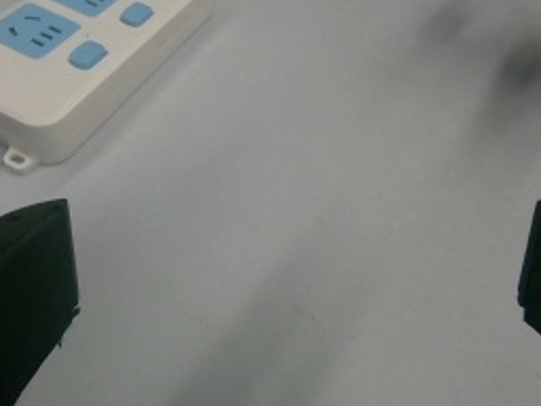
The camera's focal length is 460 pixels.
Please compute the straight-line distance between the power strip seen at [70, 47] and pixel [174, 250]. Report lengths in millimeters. Just about 113 millimeters.
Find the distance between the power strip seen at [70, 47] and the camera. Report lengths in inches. Close to 8.6 inches.
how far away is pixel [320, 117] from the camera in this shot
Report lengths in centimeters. It's 27.0 centimeters away.
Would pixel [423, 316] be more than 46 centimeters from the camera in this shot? no
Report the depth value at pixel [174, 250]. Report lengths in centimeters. I'd estimate 20.5 centimeters.
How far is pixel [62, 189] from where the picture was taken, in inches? It's 8.2 inches away.
